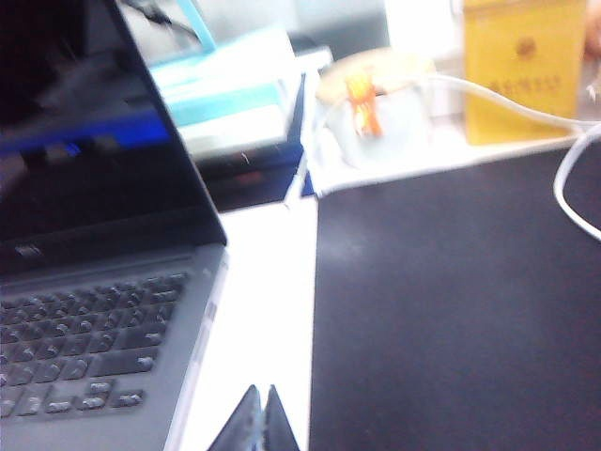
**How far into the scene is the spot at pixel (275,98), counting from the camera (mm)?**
Approximately 383 millimeters.

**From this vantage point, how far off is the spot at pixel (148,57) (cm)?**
It's about 53.1 centimeters away.

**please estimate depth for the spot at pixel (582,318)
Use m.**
It's roughly 0.225 meters from the lens.

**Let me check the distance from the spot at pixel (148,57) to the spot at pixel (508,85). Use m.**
Roughly 0.413 meters.

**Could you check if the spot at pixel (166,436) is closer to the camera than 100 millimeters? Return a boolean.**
False

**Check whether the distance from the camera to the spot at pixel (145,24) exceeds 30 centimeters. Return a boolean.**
True

